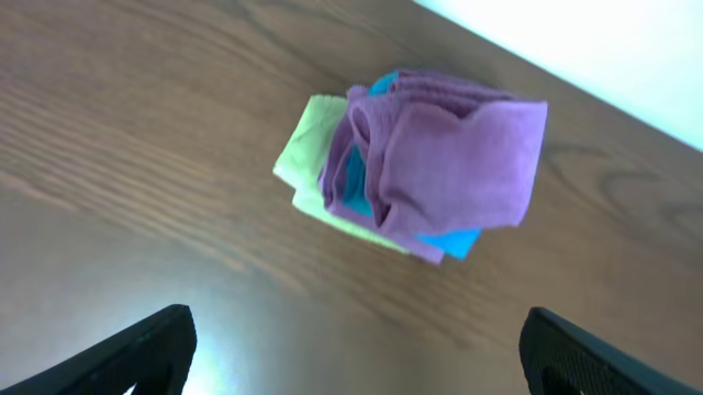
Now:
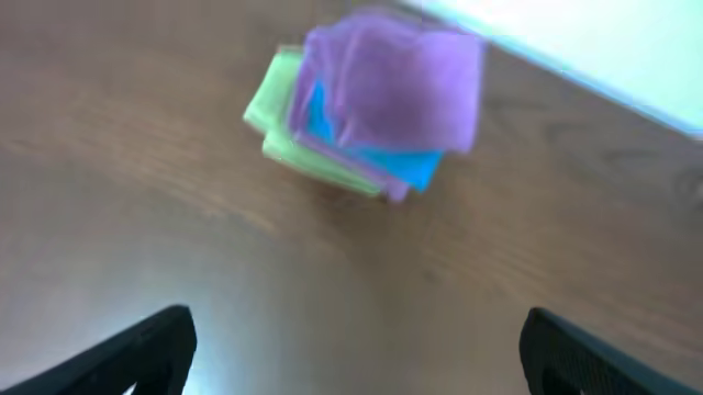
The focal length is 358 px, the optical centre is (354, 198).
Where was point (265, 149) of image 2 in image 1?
[295, 203]
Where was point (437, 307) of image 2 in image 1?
[466, 378]
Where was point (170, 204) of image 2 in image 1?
[192, 259]
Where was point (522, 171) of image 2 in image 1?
[573, 228]
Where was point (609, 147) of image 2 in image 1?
[675, 201]
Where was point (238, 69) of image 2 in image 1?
[270, 106]
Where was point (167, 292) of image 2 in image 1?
hidden
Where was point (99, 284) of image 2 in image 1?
hidden
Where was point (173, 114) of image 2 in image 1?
[197, 158]
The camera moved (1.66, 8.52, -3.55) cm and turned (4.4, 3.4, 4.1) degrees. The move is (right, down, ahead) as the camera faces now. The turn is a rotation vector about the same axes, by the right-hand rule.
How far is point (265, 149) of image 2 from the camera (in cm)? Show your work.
In image 1: (295, 203)
Lens distortion: small
Without the rotation = (295, 203) rotated by (-4.4, -3.4, -4.1) degrees = (274, 236)
Shift in y = 236 − 149 = 87 px
Pixels from centre = 236 − 198 = 38 px
Depth = (focal length × move down − pixels from centre × move ahead) ÷ shift = (358 × 8.52 − 38 × (-3.55)) ÷ 87 = (3050.16 − (-134.9)) ÷ 87 = 3185.06 ÷ 87 = 36.6 cm
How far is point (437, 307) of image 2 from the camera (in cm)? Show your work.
In image 1: (466, 378)
Lens distortion: small
Without the rotation = (466, 378) rotated by (-4.4, -3.4, -4.1) degrees = (461, 402)
Shift in y = 402 − 307 = 95 px
Pixels from centre = 402 − 198 = 204 px
Depth = (focal length × move down − pixels from centre × move ahead) ÷ shift = (358 × 8.52 − 204 × (-3.55)) ÷ 95 = (3050.16 − (-724.2)) ÷ 95 = 3774.36 ÷ 95 = 39.7 cm
